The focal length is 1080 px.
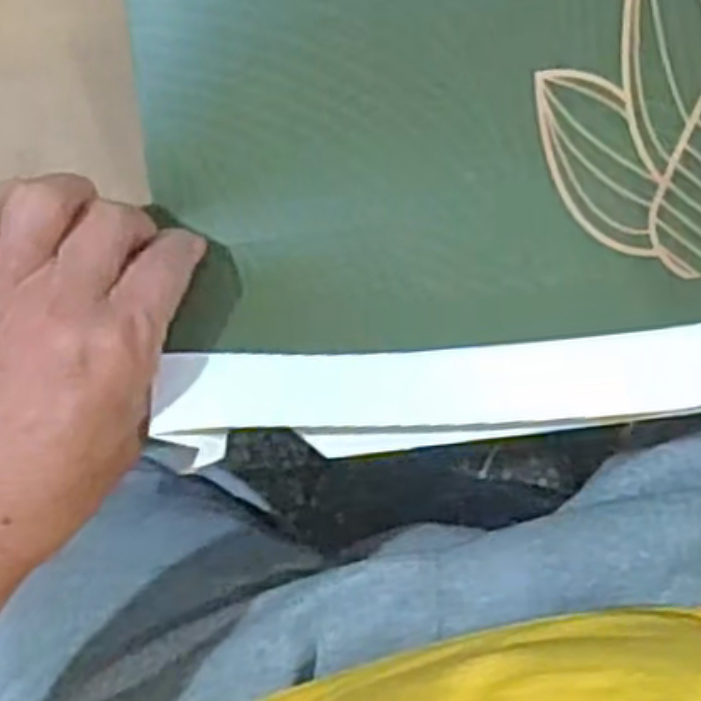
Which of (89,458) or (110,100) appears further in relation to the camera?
(110,100)

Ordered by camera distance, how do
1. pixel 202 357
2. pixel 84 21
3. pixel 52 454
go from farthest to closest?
pixel 84 21 > pixel 202 357 > pixel 52 454

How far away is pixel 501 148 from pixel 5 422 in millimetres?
205

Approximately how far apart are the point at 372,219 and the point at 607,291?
96 mm

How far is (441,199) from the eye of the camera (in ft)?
1.380

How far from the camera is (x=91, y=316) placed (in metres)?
0.355

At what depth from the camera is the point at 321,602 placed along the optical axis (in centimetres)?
47.8

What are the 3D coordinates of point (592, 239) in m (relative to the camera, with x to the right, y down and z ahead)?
(0.095, -0.043, 0.413)

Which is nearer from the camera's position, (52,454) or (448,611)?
(52,454)

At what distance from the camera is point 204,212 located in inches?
16.59

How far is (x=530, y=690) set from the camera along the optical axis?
36.1cm

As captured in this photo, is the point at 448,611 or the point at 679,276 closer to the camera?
the point at 679,276

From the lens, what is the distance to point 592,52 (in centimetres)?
40.5

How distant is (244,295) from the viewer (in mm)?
411

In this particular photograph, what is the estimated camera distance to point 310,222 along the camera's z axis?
1.389 ft

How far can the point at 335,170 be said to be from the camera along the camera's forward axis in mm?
421

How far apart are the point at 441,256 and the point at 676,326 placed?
95 mm

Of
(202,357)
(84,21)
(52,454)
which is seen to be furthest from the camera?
(84,21)

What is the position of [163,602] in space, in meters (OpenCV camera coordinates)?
(-0.087, 0.118, 0.530)

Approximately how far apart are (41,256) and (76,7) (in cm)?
12.8

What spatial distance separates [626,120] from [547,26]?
0.048 meters

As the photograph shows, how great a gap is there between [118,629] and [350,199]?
240 mm

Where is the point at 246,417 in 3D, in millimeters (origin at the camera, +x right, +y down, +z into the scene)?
(-36, 23, 391)
